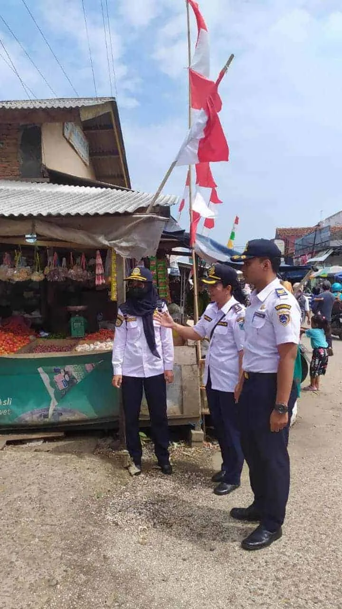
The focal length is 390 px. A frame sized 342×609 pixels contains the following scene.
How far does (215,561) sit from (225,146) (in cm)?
379

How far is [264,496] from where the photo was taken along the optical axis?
2838mm

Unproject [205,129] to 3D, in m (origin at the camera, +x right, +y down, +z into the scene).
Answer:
(0.37, -1.86, 4.12)

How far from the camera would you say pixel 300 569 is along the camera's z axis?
262cm

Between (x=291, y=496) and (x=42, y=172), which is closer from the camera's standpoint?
(x=291, y=496)

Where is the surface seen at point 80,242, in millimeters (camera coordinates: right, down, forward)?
(-1073, -725, 4555)

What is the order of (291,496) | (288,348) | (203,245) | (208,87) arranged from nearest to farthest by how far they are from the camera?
1. (288,348)
2. (291,496)
3. (208,87)
4. (203,245)

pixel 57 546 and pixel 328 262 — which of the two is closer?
pixel 57 546

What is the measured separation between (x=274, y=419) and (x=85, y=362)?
116 inches

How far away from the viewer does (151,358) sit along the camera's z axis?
3.95 meters

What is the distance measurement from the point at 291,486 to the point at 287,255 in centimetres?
2386

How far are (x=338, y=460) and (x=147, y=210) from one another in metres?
3.65

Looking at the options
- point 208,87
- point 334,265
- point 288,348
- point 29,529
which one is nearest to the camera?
point 288,348

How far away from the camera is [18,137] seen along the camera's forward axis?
28.6ft

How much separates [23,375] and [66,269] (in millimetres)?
2093

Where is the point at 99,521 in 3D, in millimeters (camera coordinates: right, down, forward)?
(-587, 1792, 3191)

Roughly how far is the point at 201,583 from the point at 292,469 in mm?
2056

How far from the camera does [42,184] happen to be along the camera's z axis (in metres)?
8.01

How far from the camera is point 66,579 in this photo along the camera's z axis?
2533mm

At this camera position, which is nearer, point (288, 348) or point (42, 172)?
point (288, 348)

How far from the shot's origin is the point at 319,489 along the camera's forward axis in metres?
3.75

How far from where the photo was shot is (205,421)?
518cm

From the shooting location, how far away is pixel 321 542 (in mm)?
2908
